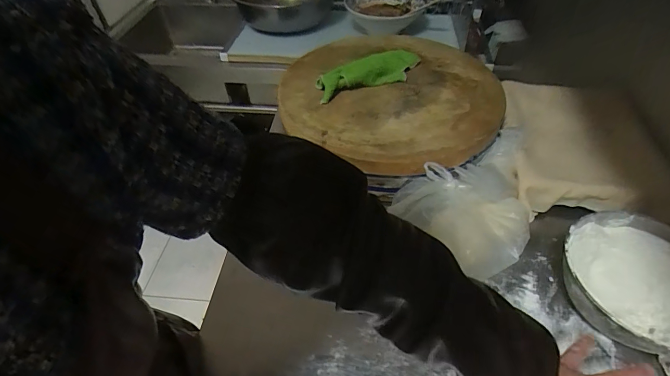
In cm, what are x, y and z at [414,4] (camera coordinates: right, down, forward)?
(21.8, -50.3, 98.6)

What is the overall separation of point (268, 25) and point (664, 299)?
109.1 centimetres

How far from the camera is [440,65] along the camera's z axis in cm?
74.3

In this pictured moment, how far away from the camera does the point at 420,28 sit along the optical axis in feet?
3.527

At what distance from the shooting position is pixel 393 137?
2.093 ft

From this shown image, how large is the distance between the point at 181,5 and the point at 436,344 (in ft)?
5.092

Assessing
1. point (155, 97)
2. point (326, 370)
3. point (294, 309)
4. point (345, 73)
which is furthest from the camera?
point (345, 73)

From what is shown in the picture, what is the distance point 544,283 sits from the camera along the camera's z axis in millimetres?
559

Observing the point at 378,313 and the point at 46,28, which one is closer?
the point at 46,28

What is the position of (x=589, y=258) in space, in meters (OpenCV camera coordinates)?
(0.375, 0.104, 0.529)

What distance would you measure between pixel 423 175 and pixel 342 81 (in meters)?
0.256

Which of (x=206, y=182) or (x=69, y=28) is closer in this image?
(x=69, y=28)

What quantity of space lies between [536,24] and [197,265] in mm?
1410

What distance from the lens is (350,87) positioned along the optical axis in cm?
73.1

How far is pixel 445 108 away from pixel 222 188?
0.545 metres

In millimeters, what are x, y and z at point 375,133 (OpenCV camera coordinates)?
(73, -97, 639)

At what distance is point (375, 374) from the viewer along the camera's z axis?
0.488 meters

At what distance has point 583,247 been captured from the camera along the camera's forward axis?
532mm

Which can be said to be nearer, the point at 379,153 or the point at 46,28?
the point at 46,28

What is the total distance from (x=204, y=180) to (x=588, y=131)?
0.740 meters

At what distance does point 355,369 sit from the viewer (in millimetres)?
493

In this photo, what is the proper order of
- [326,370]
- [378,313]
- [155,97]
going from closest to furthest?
[155,97], [378,313], [326,370]

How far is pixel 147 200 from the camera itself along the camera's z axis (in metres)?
0.229
